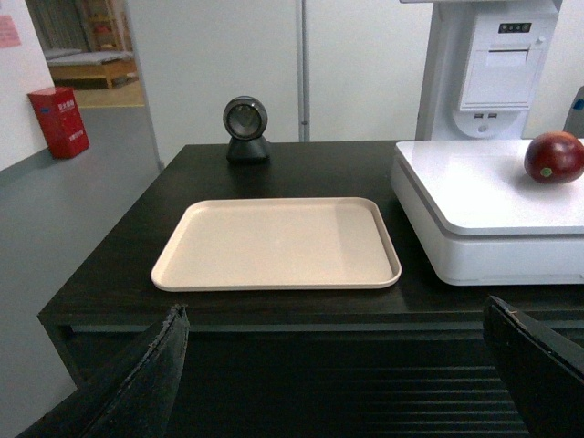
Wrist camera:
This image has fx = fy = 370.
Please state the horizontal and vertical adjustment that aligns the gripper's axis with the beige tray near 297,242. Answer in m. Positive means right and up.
[-0.011, -0.209]
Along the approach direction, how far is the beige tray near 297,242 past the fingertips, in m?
0.356
